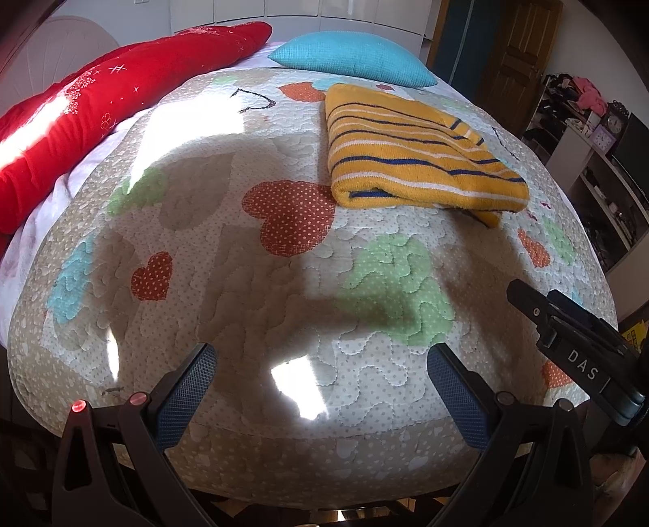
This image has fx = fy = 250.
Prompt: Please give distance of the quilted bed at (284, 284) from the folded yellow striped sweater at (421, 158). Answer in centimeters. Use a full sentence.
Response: A straight line from the quilted bed at (284, 284) to the folded yellow striped sweater at (421, 158) would be 15 centimeters long.

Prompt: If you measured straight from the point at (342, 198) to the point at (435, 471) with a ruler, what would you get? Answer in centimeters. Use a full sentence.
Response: The Euclidean distance from the point at (342, 198) to the point at (435, 471) measures 22 centimeters.

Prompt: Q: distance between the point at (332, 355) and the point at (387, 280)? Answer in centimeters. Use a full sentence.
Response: Measured in 3D, the distance from the point at (332, 355) to the point at (387, 280) is 7 centimeters.

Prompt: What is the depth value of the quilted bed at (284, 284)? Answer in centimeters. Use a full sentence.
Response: In this image, the depth of the quilted bed at (284, 284) is roughly 17 centimeters.

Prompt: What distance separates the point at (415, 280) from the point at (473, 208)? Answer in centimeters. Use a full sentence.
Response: The point at (473, 208) lies at a distance from the point at (415, 280) of about 9 centimeters.

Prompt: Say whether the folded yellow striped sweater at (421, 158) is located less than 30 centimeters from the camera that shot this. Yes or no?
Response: yes

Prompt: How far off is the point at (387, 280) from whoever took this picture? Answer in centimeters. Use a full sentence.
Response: In camera coordinates, the point at (387, 280) has a depth of 18 centimeters.

